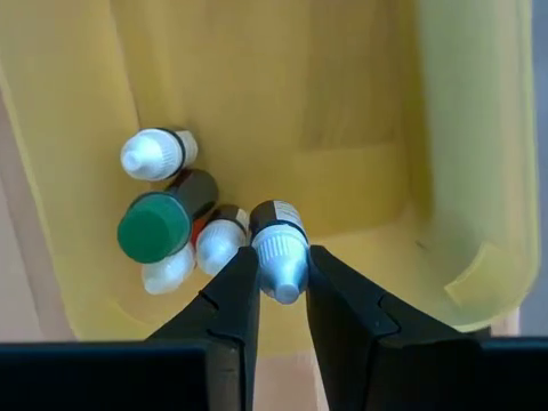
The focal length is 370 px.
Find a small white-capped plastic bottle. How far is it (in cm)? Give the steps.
Pixel: (166, 274)
Endpoints: (144, 284), (194, 260)
Apparent span = √((194 − 144)² + (284 − 260)²) = 55 px
Actual span ≈ 1.8 cm
Depth = focal length × actual span ÷ apparent span = 370 × 1.8 ÷ 55 = 12.1 cm
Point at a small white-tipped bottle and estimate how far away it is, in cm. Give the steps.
Pixel: (160, 150)
Endpoints: (159, 128), (159, 179)
Apparent span = 179 − 128 = 51 px
Actual span ≈ 1.7 cm
Depth = focal length × actual span ÷ apparent span = 370 × 1.7 ÷ 51 = 12.3 cm
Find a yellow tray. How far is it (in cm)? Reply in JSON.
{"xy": [353, 103], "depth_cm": 15.1}
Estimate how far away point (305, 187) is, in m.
0.16
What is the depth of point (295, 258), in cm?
10.1
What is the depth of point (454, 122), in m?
0.12
